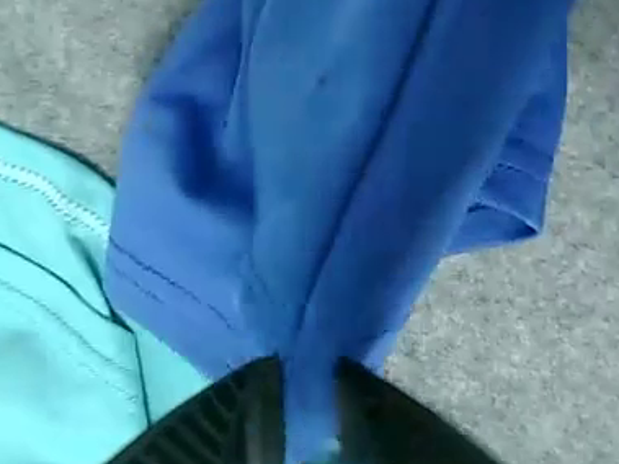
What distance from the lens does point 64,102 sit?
20.1cm

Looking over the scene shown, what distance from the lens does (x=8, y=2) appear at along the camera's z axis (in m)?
0.19

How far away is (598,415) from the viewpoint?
218 mm

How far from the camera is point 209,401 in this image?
12.0cm

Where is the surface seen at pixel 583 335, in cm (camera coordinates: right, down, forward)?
(7.8, 3.0, 21.1)

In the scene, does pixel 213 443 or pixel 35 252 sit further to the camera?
pixel 35 252

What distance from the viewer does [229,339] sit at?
0.20m

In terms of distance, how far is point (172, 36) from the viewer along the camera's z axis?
0.629 ft

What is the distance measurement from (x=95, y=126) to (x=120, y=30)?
2.7 centimetres

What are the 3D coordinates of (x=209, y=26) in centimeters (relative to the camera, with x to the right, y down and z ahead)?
(-2.4, -5.0, 18.2)

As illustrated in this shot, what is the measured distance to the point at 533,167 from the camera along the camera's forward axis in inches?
6.83

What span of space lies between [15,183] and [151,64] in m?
0.05

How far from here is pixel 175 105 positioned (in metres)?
0.19

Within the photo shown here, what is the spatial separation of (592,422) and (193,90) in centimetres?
14.9

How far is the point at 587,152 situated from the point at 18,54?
0.15 meters

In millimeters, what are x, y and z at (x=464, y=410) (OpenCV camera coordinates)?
(46, 53, 219)

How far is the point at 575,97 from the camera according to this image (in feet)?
0.62

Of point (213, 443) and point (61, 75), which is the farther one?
point (61, 75)

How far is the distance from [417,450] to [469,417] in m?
0.12

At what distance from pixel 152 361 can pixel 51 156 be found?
0.06 meters

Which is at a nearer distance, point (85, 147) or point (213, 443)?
point (213, 443)
